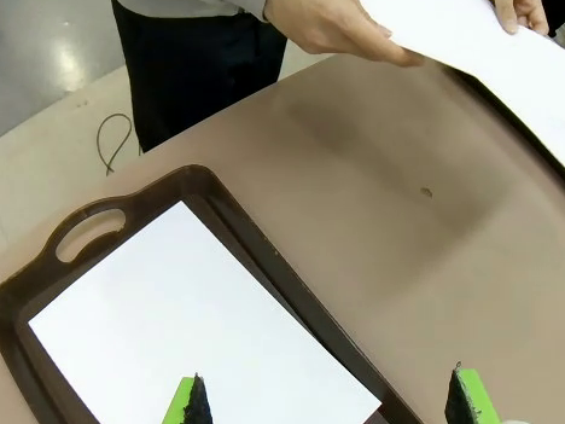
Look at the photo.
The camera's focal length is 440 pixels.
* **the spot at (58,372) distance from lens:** 36.9 cm.
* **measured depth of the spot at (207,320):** 41.2 cm.
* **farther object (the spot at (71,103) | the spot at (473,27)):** The spot at (71,103).
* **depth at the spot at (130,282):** 41.9 cm.
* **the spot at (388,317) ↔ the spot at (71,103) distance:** 157.7 cm.
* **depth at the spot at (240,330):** 41.2 cm.
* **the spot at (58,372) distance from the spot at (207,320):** 16.1 cm.
